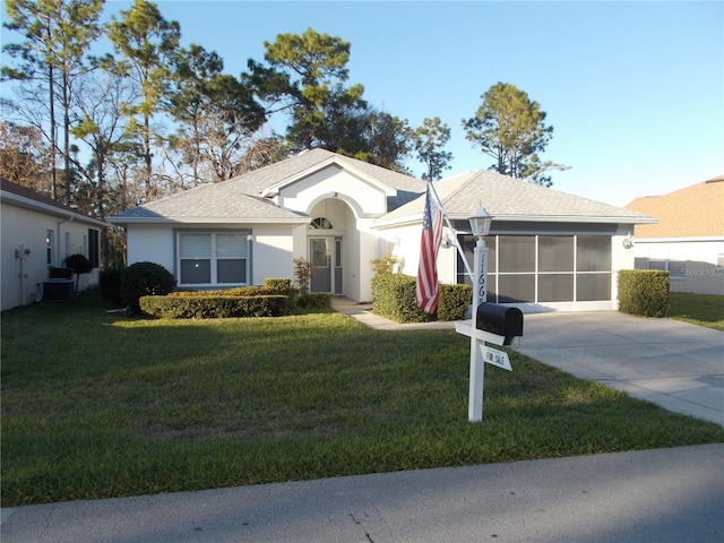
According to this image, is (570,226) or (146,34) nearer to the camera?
(570,226)

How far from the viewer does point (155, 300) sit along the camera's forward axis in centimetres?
1434

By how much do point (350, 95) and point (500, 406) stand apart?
3116cm

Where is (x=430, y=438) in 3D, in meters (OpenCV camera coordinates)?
(0.66, 1.61, 5.41)

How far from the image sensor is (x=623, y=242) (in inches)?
646

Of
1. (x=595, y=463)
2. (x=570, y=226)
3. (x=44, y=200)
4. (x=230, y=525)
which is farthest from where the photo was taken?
(x=44, y=200)

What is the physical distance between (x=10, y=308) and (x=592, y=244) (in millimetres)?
16856

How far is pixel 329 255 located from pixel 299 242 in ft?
7.15

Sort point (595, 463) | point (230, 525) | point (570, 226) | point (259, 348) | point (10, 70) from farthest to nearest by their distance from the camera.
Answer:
1. point (10, 70)
2. point (570, 226)
3. point (259, 348)
4. point (595, 463)
5. point (230, 525)

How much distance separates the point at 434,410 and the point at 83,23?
112 feet

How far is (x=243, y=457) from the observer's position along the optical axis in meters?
4.90

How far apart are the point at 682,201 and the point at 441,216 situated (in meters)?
27.4

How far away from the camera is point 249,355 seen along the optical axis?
9469 millimetres

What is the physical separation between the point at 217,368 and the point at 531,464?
5.20 m

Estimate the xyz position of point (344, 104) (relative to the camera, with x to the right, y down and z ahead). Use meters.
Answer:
(-1.10, -10.49, 35.34)

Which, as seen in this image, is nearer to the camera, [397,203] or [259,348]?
[259,348]

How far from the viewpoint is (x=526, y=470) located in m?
4.83

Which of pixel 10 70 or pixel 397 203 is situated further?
pixel 10 70

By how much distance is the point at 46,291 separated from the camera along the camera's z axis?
18.5 m

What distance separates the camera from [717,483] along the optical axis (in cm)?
462

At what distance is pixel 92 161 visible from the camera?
36.2 m

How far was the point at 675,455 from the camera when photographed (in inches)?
206

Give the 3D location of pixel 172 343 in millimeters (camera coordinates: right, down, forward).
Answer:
(-3567, 1352, 10586)
